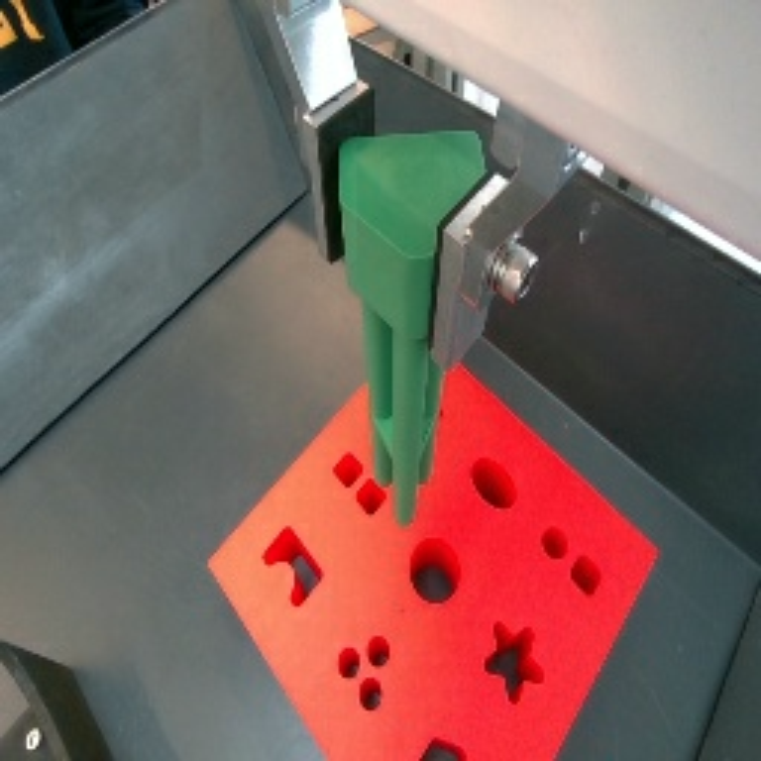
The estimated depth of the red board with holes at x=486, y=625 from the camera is 30.8 centimetres.
